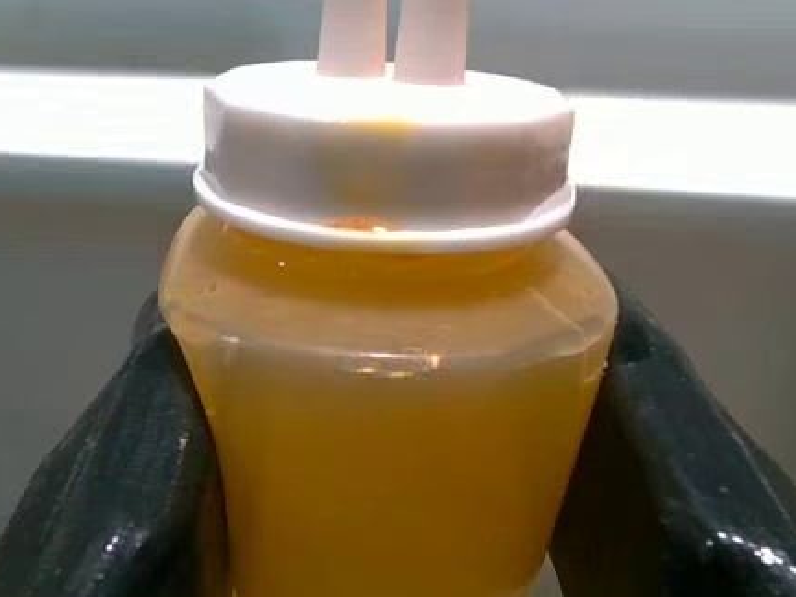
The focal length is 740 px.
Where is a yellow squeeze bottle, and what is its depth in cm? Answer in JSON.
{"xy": [389, 316], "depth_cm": 6.1}
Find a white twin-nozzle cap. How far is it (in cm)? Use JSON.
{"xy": [417, 155], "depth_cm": 5.8}
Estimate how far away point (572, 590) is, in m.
0.074
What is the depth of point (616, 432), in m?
0.064
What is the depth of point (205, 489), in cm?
6.1
